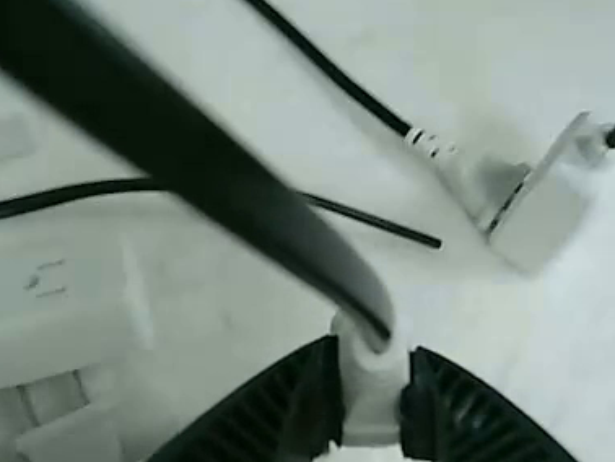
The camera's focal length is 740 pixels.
Which is farther out, the point at (425, 329) or the small white plug at pixel (368, 402)?
The point at (425, 329)
So how far is the white connector block at pixel (534, 202) from the small white plug at pixel (368, 402)?
0.096 meters
Determine whether the white connector block at pixel (534, 202) is positioned at a distance of less than 0.09 meters from the camera.
No
Say how far the point at (537, 46) is from the point at (558, 422).
0.141 meters
Estimate the camera's range to the point at (537, 46).
0.272 meters
